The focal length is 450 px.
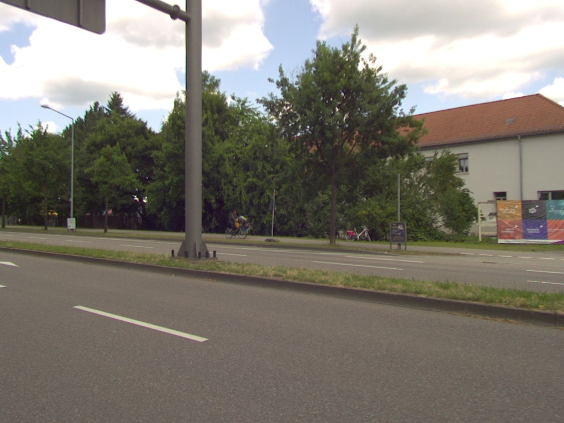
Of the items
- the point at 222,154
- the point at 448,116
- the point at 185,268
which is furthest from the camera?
the point at 448,116

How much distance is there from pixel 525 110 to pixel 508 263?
3137cm

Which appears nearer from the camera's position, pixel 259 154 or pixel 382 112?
pixel 382 112

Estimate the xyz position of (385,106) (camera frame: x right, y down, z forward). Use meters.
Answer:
(4.31, -4.28, 19.31)

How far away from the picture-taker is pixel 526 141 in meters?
37.8

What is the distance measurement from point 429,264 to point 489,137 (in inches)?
1149

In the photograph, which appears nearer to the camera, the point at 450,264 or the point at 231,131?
the point at 450,264

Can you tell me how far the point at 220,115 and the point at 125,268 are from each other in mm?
28717

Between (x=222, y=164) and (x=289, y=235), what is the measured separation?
391 inches

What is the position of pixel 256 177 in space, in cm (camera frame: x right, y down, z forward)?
(-199, -252, 3456)

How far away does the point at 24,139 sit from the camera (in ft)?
125

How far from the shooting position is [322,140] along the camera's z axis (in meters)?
19.7

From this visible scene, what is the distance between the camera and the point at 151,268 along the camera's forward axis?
34.0 feet

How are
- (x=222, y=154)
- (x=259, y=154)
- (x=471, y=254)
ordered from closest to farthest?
1. (x=471, y=254)
2. (x=222, y=154)
3. (x=259, y=154)

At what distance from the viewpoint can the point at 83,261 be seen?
12153 mm

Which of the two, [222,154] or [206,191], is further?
[206,191]

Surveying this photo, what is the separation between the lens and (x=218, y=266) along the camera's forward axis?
31.1ft

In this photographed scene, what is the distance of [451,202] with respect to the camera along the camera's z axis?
2877cm

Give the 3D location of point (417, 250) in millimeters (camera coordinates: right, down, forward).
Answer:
(5932, 1683, 20489)

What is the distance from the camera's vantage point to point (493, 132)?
40178mm

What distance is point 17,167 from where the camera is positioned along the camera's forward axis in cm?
3881

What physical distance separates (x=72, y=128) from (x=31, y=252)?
50.4 m

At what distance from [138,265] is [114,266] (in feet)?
3.39
